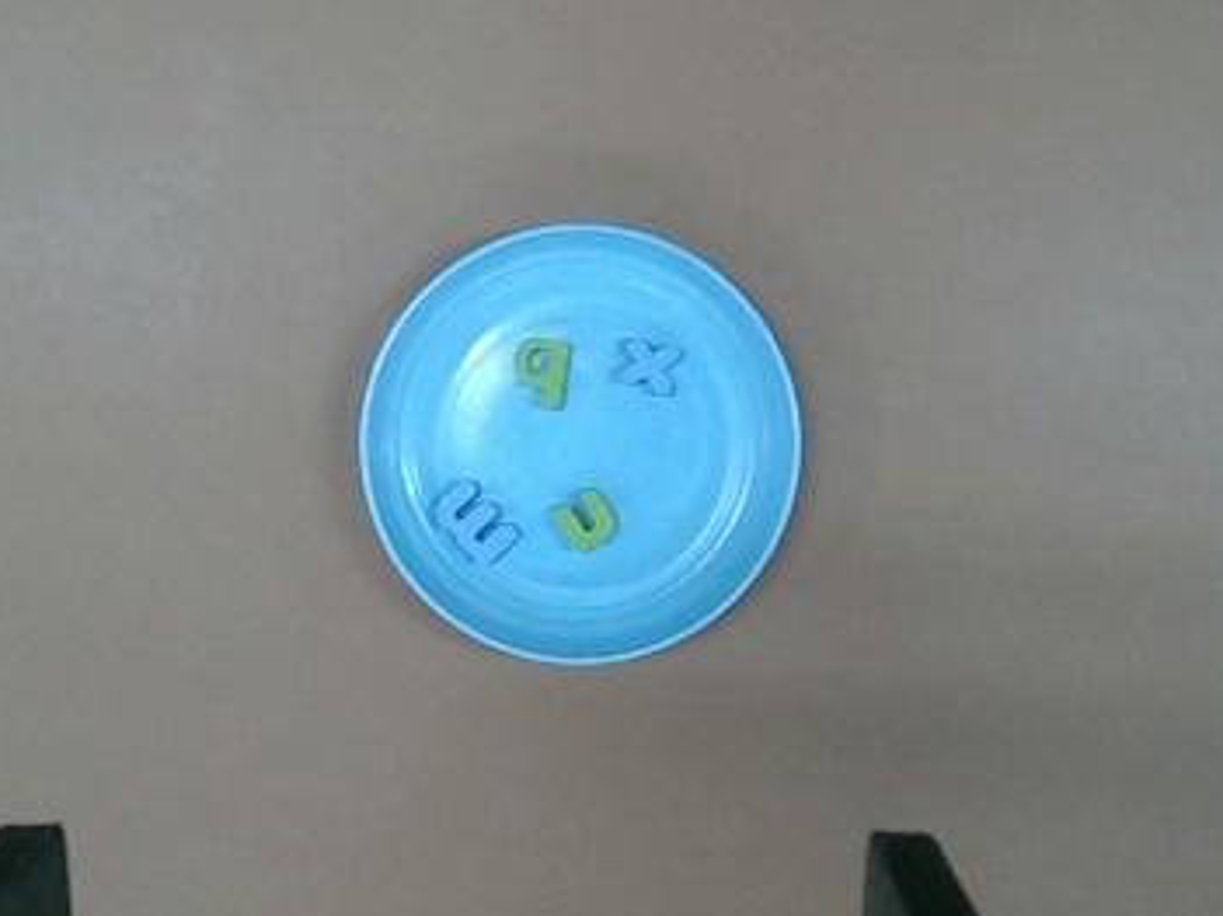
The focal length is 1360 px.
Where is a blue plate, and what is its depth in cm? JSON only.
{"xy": [583, 433], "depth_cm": 63.2}
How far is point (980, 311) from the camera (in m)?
0.642
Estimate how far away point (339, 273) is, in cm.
63.3
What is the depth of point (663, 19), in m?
0.635
